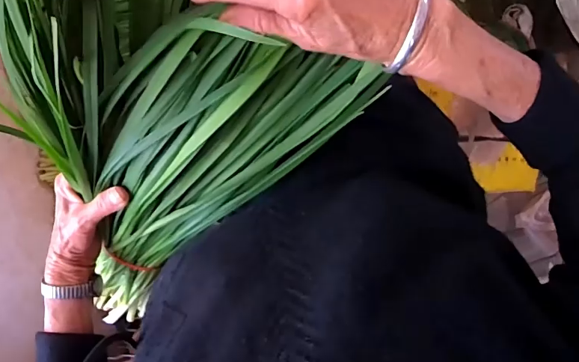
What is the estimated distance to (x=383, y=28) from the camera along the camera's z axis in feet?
0.84

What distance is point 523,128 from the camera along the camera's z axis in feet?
1.01

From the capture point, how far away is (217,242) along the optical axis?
0.31 meters

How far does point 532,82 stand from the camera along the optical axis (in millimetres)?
285

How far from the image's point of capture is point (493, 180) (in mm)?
1172

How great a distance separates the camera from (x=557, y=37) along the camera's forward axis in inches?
48.68

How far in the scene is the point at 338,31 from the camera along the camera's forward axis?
25.5cm
